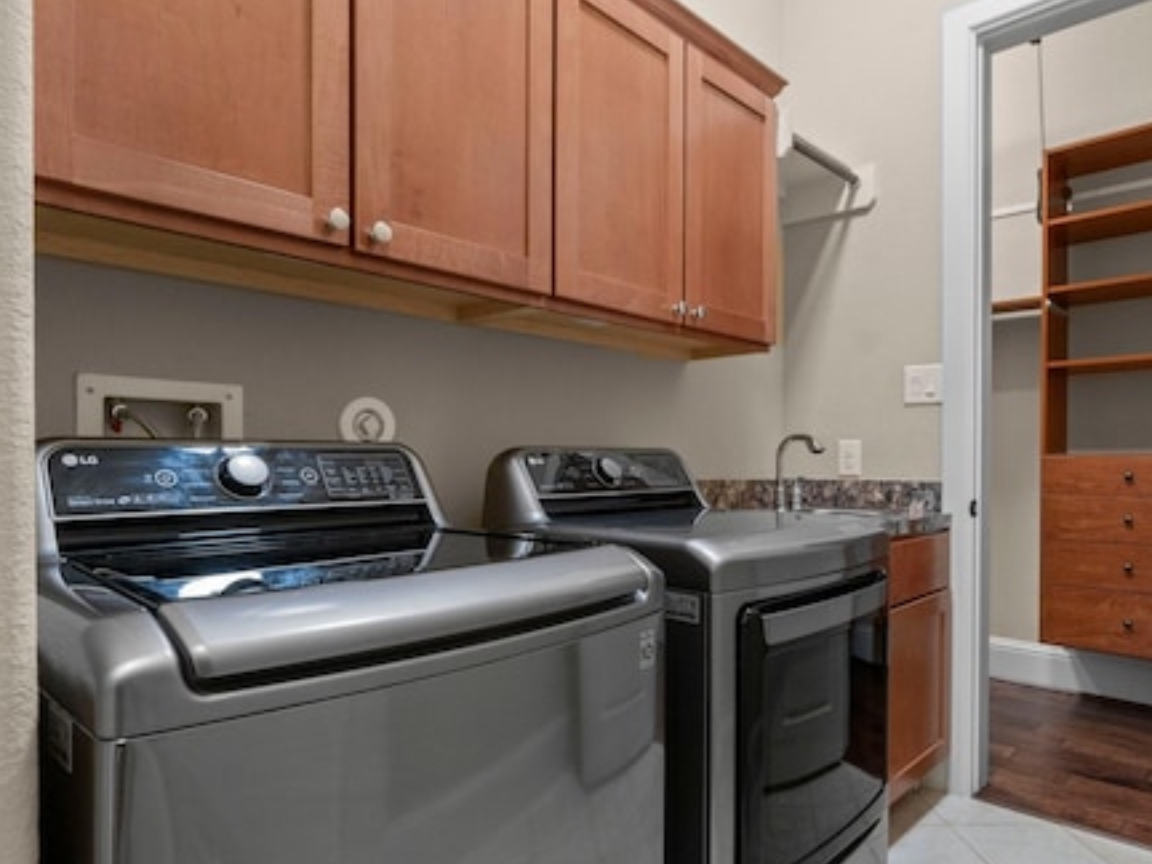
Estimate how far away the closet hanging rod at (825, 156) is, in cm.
251.0
